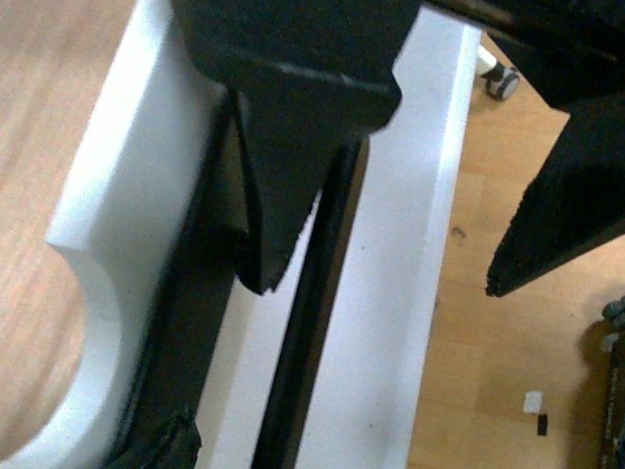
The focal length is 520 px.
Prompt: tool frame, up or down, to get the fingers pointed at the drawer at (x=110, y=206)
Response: up

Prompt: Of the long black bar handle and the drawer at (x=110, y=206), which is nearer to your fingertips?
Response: long black bar handle

